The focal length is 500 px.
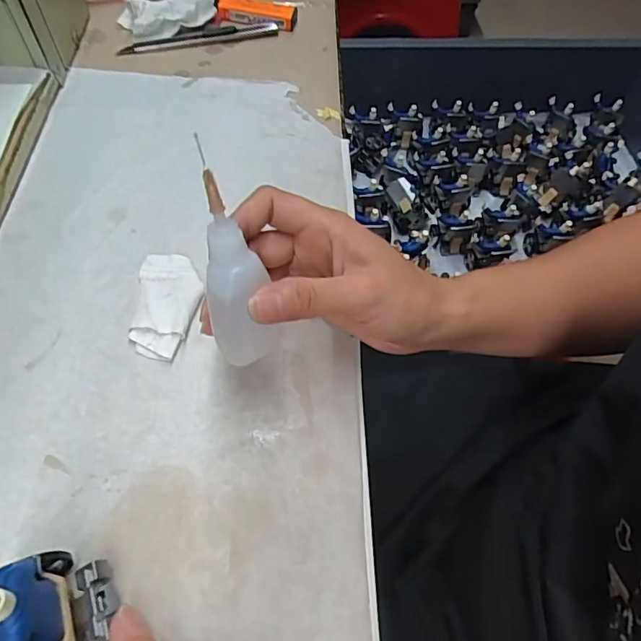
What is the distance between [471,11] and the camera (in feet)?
5.492

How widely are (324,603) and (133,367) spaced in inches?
6.05

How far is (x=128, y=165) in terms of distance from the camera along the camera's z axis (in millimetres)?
356

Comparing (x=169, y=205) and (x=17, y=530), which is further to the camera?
(x=169, y=205)

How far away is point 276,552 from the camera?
0.232 m

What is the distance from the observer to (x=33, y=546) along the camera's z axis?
0.747 ft

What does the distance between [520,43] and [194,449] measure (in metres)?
0.697

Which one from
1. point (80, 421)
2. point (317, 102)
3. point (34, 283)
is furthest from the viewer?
point (317, 102)

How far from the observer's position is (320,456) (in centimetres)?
25.6

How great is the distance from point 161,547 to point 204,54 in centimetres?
38.3

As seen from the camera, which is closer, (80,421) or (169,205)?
(80,421)

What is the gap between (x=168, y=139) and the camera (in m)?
0.372

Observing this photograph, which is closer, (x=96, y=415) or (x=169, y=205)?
(x=96, y=415)

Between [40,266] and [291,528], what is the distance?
21.6 centimetres

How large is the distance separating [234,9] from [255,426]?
383 millimetres

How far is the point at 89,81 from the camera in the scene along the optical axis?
39.9 cm

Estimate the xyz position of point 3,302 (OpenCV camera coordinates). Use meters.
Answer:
(-0.185, -0.010, 0.292)

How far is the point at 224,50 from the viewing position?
1.425 feet

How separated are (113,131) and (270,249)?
0.206m

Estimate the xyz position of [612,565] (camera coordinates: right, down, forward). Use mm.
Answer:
(129, 109, 223)

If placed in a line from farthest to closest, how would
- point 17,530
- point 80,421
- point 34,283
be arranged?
point 34,283, point 80,421, point 17,530

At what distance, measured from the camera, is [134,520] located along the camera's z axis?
23.6cm

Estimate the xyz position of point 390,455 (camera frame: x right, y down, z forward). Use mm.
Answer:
(52, 100, 373)
